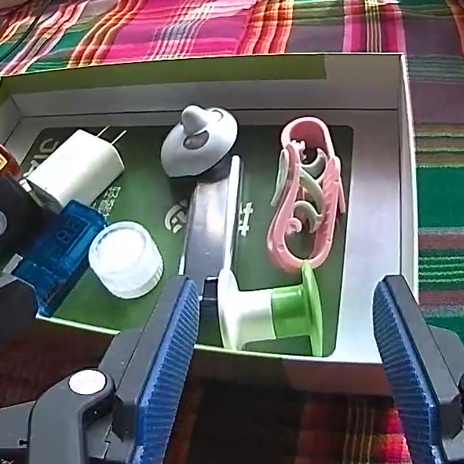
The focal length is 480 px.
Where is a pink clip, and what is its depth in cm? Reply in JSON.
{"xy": [308, 195], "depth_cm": 19.0}
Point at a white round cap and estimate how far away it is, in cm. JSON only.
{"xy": [125, 258], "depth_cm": 18.0}
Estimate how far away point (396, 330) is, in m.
0.096
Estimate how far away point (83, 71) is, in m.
0.250
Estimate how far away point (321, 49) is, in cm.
29.4
